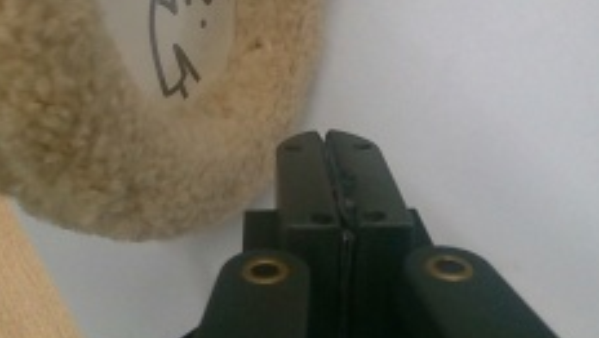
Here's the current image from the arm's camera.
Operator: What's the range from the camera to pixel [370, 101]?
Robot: It's roughly 18.0 centimetres from the lens.
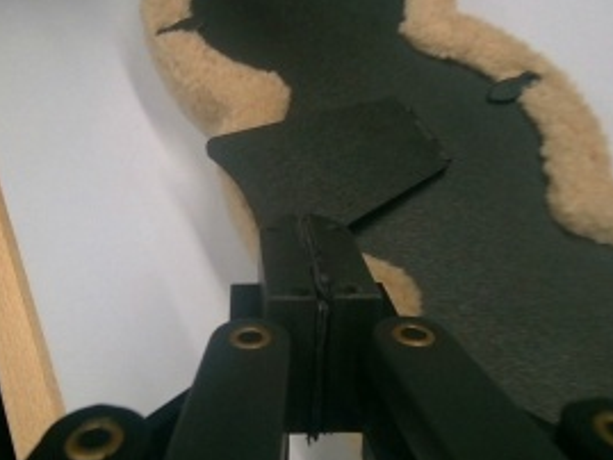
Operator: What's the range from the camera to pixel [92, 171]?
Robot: It's roughly 19.3 centimetres from the lens.
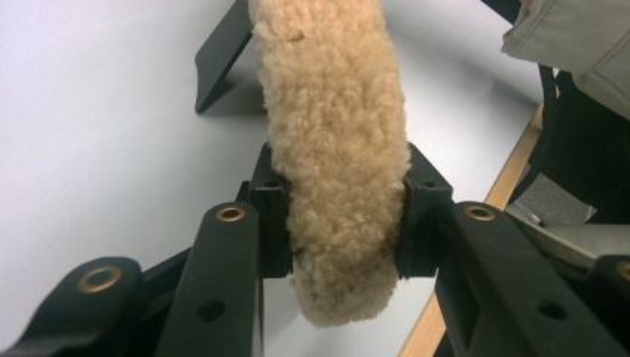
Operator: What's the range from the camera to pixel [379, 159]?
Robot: It's roughly 8.7 centimetres from the lens.
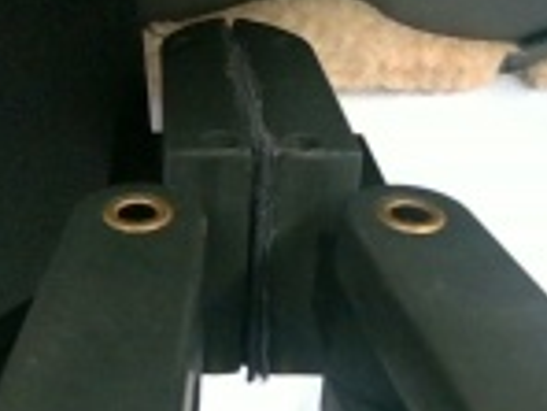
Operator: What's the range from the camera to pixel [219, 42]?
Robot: It's roughly 10.7 centimetres from the lens.
